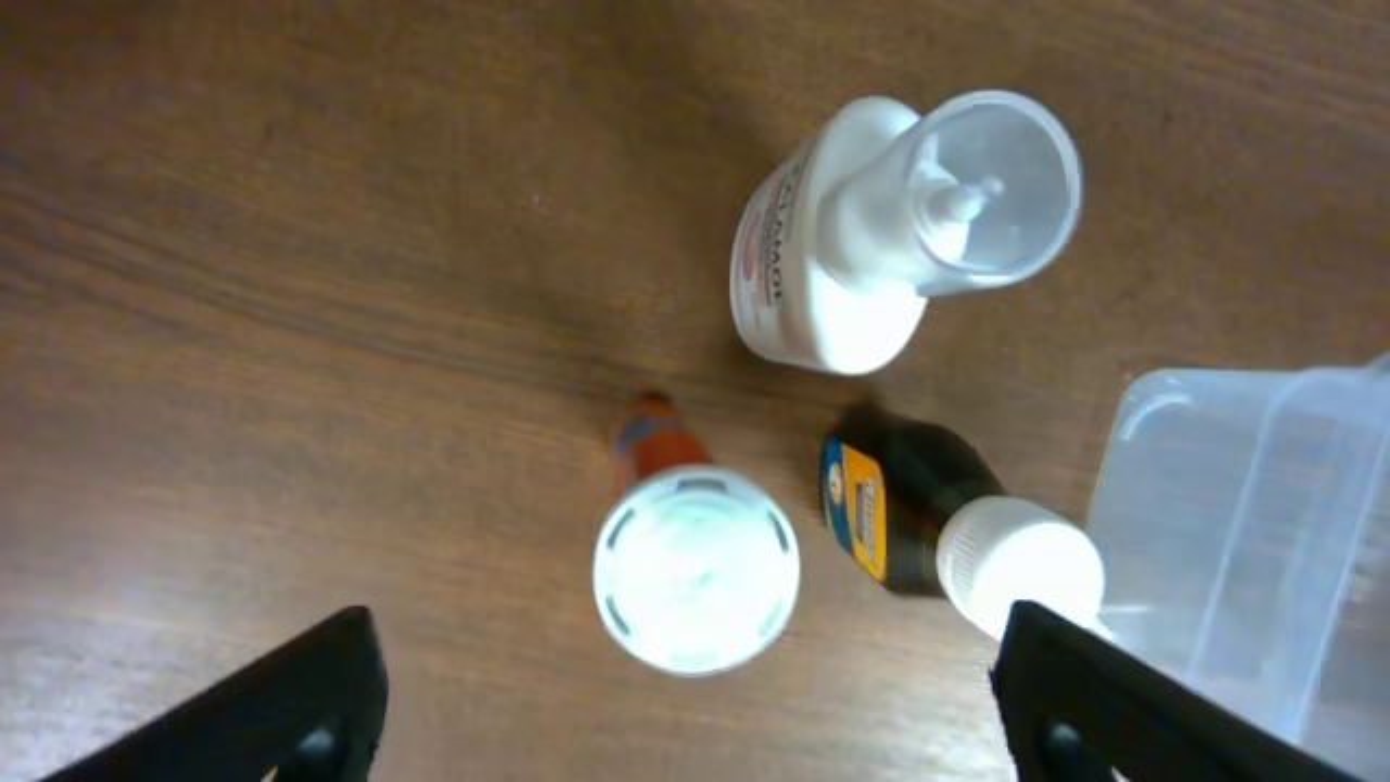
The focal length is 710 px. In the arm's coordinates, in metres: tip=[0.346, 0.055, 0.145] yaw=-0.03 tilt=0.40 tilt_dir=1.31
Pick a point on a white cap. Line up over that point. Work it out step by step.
White cap: pixel (698, 561)
Going straight down, the gripper lands at: (678, 588)
Error right in the picture ≈ 0.003 m
Error up in the picture ≈ 0.005 m
Picture right, in the arm's axes = (cos(yaw), sin(yaw)) = (cos(-0.03), sin(-0.03)) = (1.000, -0.030)
Picture up, in the arm's axes = (-sin(yaw), cos(yaw)) = (0.030, 1.000)
Move = error right * picture right + error up * picture up = 0.003 * (1.000, -0.030) + 0.005 * (0.030, 1.000) = (0.003, 0.005) m
New position = tip + move = (0.346, 0.055) + (0.003, 0.005) = (0.349, 0.060) m
Distance to move = sqrt(0.003^2 + 0.005^2) = 0.006 m
Lined up already (within 0.02 m)? 0.006 < 0.02, so yes
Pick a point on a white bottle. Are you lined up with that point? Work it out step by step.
White bottle: pixel (919, 207)
Going straight down, the gripper lands at: (678, 588)
Error right in the picture ≈ 0.035 m
Error up in the picture ≈ 0.062 m
Picture right, in the arm's axes = (cos(yaw), sin(yaw)) = (cos(-0.03), sin(-0.03)) = (1.000, -0.030)
Picture up, in the arm's axes = (-sin(yaw), cos(yaw)) = (0.030, 1.000)
Move = error right * picture right + error up * picture up = 0.035 * (1.000, -0.030) + 0.062 * (0.030, 1.000) = (0.037, 0.061) m
New position = tip + move = (0.346, 0.055) + (0.037, 0.061) = (0.383, 0.116) m
Distance to move = sqrt(0.037^2 + 0.061^2) = 0.071 m
Lined up (within 0.02 m)? 0.071 >= 0.02, so no
